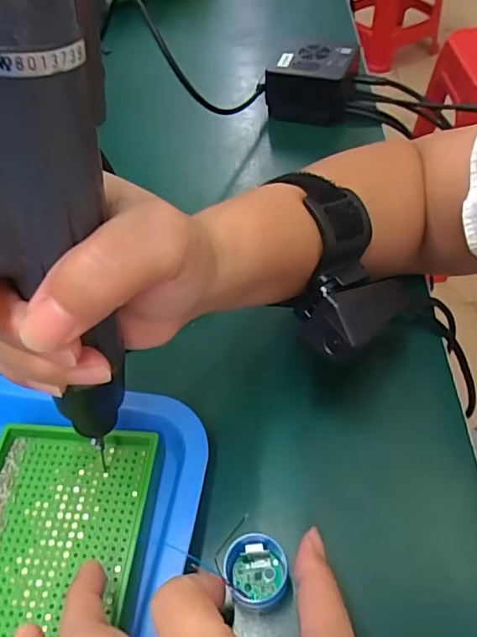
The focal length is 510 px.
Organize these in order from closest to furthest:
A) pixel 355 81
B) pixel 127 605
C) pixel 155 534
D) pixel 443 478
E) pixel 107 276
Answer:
pixel 107 276 < pixel 127 605 < pixel 155 534 < pixel 443 478 < pixel 355 81

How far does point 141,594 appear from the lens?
240mm

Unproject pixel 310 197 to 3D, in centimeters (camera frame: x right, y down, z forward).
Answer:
(3.7, -6.3, 26.4)

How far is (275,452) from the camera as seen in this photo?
11.97 inches

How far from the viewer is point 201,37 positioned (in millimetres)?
637

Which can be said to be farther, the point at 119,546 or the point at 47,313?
the point at 119,546

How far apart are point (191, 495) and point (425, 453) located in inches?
5.50

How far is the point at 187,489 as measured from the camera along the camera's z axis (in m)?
0.273

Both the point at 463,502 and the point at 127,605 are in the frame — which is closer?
the point at 127,605

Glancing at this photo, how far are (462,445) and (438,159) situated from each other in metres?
0.174

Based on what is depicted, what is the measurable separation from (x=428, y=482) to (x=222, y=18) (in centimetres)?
65.9

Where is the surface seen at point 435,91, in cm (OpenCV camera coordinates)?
(50.2, -57.9, 129.4)

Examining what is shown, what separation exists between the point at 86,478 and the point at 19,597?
6.1 centimetres

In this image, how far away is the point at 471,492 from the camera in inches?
11.24

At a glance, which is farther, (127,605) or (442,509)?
(442,509)

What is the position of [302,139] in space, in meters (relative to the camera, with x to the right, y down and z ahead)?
(0.064, -0.177, 0.503)

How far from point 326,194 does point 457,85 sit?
4.038 feet

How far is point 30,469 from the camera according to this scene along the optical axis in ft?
0.926

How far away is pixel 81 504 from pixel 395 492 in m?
0.174

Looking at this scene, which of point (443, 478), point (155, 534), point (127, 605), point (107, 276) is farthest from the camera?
point (443, 478)

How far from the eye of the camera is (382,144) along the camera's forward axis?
32.6 centimetres

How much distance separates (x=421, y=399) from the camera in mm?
318

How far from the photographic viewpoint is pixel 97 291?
0.480 ft
